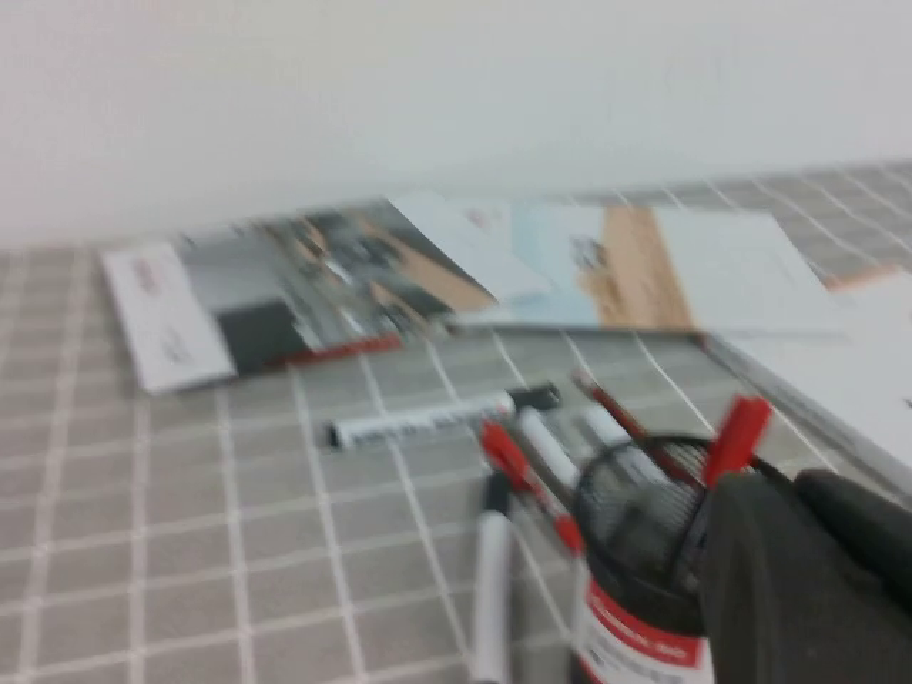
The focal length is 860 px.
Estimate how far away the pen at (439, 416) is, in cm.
53.5
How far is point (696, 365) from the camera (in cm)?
58.8
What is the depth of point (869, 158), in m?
0.887
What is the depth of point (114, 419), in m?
0.539
